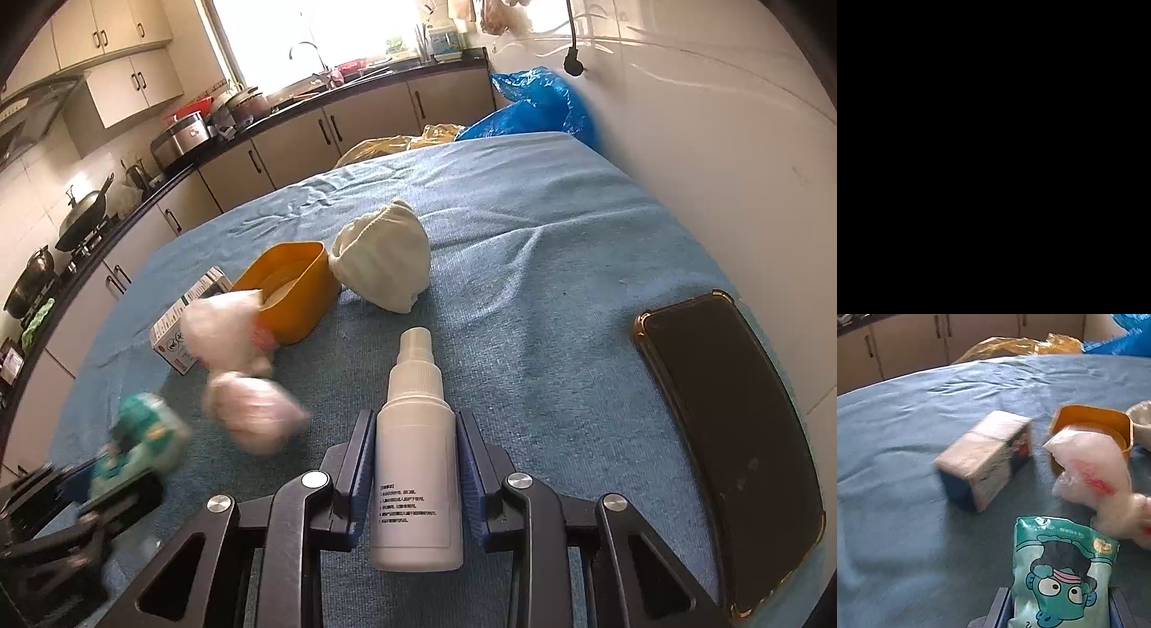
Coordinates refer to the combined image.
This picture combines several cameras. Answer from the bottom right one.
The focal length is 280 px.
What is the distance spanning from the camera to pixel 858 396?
405 millimetres

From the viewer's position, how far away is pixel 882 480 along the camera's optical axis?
0.23m

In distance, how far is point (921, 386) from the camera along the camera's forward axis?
38.0cm

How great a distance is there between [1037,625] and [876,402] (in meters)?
0.38

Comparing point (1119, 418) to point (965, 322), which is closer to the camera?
point (1119, 418)

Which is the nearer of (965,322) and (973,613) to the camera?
(973,613)

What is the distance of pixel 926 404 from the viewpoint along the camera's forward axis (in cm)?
33.3

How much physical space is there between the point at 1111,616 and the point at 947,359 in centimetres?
143.9

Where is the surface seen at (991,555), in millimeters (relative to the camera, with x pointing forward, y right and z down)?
(164, -2, 51)

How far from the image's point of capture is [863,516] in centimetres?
20.6

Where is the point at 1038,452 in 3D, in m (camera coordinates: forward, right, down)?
(0.234, 0.038, -0.016)

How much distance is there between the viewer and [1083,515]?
0.18 m

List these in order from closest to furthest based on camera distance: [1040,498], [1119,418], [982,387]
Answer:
[1040,498] → [1119,418] → [982,387]

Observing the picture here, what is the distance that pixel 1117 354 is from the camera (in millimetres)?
575

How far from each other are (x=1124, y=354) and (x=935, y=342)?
3.278ft

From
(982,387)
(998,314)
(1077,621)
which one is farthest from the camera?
(998,314)

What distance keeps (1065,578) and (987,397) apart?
0.27 metres

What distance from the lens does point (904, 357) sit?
1313 mm

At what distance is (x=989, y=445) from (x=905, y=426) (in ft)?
0.49

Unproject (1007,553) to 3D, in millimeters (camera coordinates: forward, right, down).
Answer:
(164, 7, 50)

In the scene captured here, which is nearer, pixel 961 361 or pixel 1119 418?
pixel 1119 418

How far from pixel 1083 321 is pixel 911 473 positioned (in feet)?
4.48

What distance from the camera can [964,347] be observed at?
1.31 m
